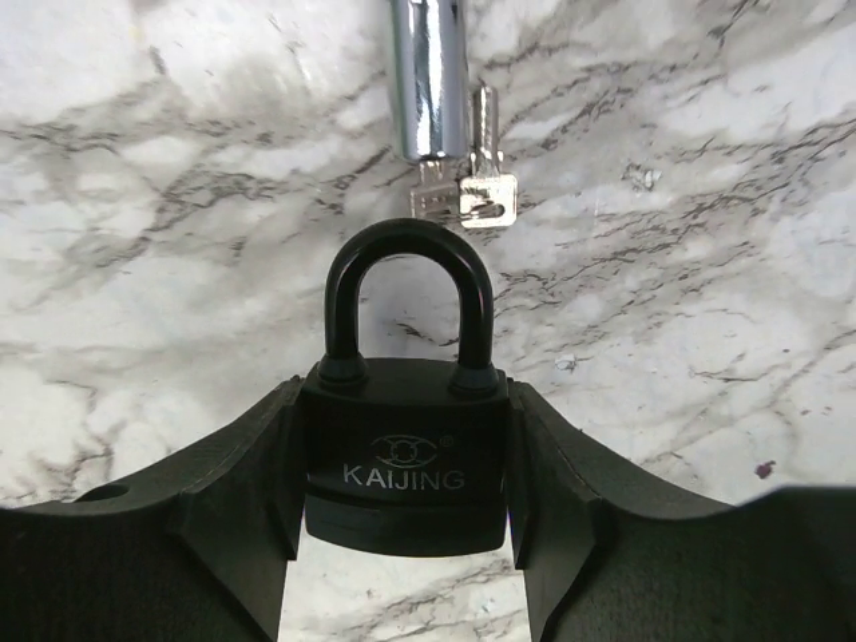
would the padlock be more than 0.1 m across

no

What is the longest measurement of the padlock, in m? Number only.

0.086

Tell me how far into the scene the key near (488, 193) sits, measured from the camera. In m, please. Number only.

0.165

